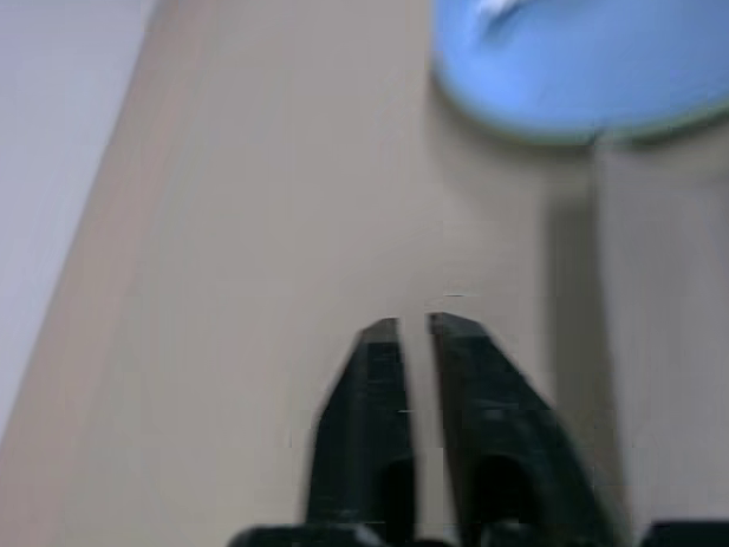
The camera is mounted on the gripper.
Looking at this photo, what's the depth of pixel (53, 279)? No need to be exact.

~55cm

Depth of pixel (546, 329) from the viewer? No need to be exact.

~17cm

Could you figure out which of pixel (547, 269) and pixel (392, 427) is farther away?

pixel (547, 269)

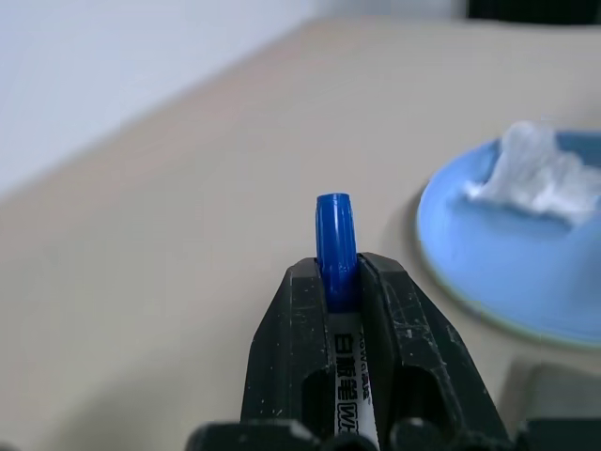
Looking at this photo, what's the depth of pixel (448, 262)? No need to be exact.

~27cm

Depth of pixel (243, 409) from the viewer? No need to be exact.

~6cm

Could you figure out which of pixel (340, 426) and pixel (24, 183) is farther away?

pixel (24, 183)

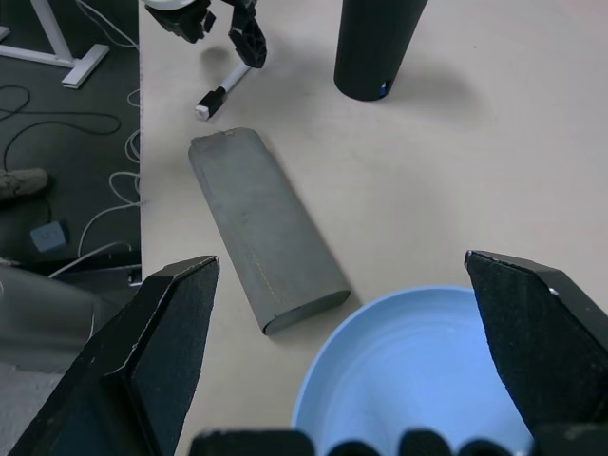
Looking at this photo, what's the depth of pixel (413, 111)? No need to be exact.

~36cm

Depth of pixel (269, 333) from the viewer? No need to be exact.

~22cm

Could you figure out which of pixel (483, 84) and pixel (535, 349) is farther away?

pixel (483, 84)

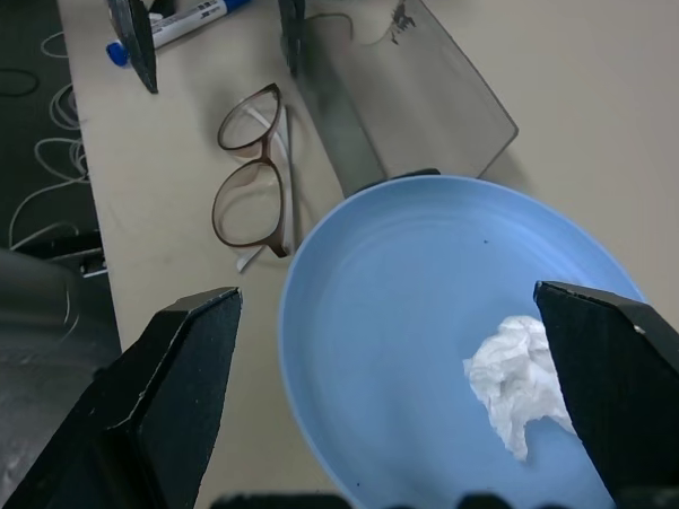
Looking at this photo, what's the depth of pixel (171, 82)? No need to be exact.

~29cm

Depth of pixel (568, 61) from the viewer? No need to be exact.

~37cm

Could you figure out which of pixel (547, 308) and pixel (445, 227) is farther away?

pixel (445, 227)

